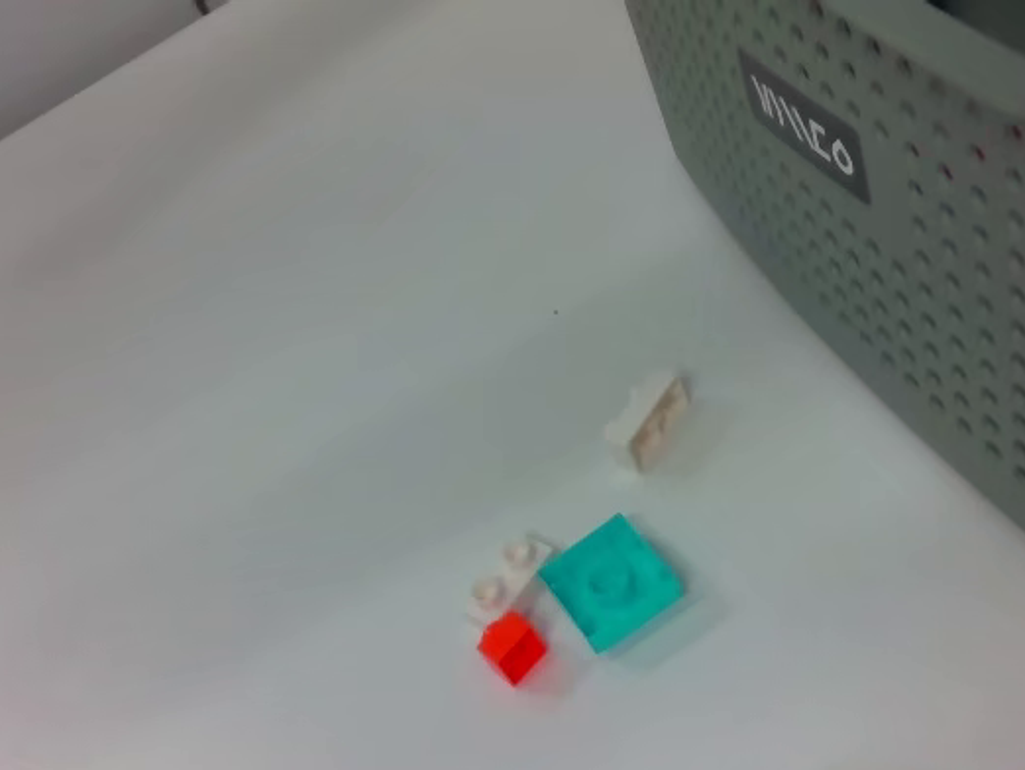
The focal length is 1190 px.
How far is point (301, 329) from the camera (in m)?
0.490
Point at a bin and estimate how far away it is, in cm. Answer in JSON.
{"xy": [955, 277], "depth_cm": 26.2}
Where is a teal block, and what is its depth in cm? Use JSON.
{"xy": [611, 582], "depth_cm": 35.0}
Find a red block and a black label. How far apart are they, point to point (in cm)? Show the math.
Red block: at (511, 649), depth ≈ 34.2 cm
Black label: at (804, 126), depth ≈ 29.2 cm
Offset across the image ≈ 15.2 cm
Depth offset = 34.2 − 29.2 = 5.0 cm
Straight-line distance = √(offset across the image² + depth offset²) = √(15.2² + 5.0²) = 16.0 cm
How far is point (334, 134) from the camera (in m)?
0.567
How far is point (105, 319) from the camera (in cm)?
54.9
